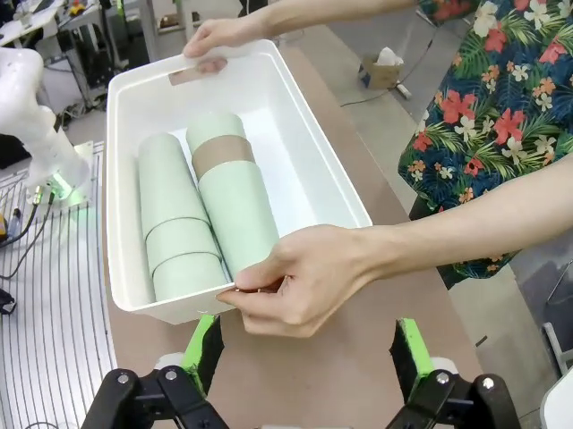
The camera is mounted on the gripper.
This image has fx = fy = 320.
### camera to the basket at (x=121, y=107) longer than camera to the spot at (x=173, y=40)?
No.

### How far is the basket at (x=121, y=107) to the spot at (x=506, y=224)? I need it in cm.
51.8

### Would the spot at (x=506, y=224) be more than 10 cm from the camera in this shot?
Yes.

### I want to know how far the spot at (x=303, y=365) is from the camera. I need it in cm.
47.6

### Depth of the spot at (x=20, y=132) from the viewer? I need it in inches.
21.6

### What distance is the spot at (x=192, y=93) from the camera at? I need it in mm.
468

